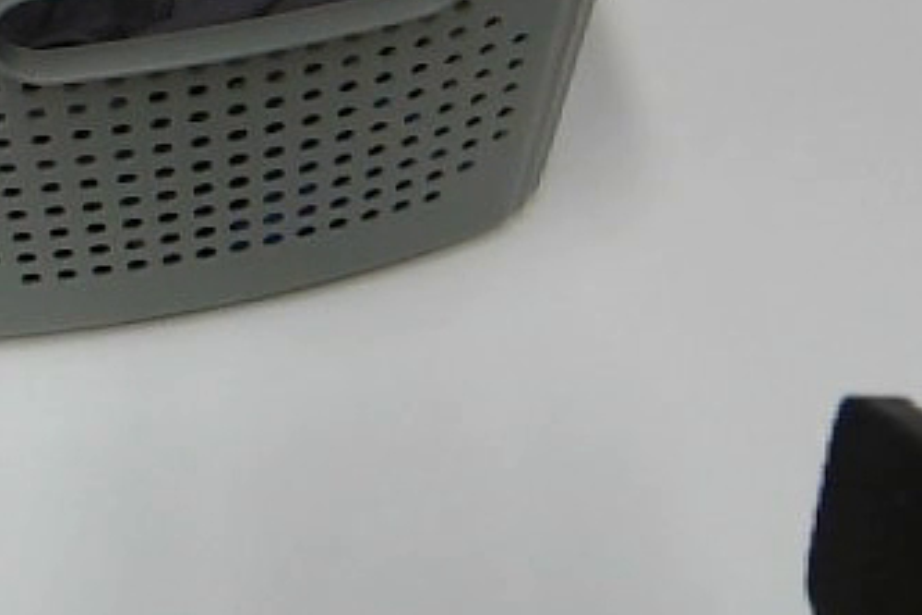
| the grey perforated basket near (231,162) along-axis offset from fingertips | 24cm. |
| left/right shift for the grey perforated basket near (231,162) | Left by 1cm. |
